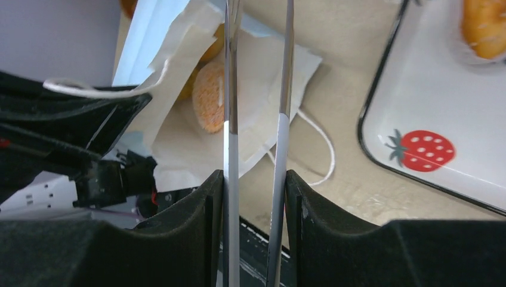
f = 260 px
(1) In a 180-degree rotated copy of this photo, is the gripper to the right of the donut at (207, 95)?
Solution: no
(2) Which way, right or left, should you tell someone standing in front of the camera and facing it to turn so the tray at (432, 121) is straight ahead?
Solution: left
